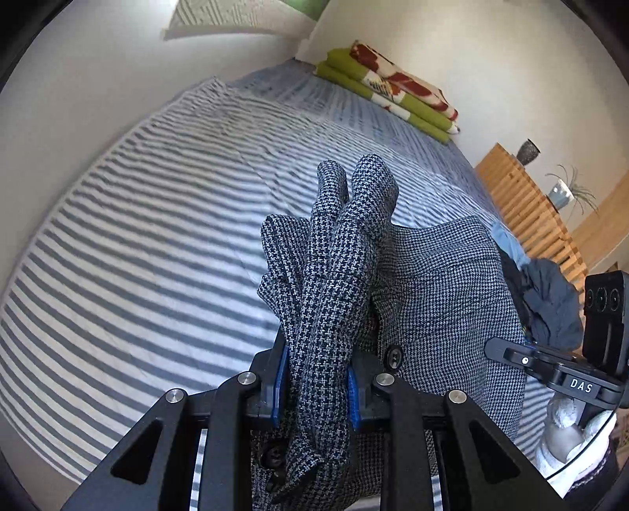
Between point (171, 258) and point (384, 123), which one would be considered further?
point (384, 123)

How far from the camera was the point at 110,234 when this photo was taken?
251 mm

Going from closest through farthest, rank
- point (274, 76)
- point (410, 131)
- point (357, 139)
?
1. point (357, 139)
2. point (274, 76)
3. point (410, 131)

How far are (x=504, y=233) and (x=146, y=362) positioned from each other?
1.064m

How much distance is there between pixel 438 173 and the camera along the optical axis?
33.95 inches

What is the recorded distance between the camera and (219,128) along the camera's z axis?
0.461m

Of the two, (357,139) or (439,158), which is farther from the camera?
(439,158)

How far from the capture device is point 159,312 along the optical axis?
0.237 metres

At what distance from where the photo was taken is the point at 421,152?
929 millimetres

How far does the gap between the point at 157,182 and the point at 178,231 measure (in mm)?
120

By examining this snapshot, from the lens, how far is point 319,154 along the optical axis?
0.537 meters

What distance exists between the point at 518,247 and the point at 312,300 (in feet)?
3.301

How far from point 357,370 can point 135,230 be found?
13.40 inches

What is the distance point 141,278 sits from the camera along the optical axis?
9.67 inches

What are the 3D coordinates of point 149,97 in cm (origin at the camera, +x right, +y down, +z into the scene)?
(-38.0, -38.9, 35.4)

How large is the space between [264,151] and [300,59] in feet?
5.230

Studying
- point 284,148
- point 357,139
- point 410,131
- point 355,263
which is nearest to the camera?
point 355,263

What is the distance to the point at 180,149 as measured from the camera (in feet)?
1.251

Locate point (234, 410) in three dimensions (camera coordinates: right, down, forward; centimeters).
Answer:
(-2.4, 4.3, 6.0)

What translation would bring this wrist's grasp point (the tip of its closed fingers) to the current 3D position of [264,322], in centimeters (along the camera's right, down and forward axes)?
(-6.1, 3.2, 15.4)

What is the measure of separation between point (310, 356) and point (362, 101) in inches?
55.34

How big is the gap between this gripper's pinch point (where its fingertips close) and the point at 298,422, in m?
0.056

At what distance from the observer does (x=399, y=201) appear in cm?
56.2

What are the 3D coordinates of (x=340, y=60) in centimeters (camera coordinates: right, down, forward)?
(14.6, -121.3, 104.0)

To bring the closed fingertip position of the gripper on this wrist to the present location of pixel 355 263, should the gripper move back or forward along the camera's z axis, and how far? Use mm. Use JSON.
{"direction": "back", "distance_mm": 31}

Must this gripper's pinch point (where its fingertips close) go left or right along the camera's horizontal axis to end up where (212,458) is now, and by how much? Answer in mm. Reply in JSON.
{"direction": "left", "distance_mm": 26}

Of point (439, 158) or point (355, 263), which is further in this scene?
point (439, 158)
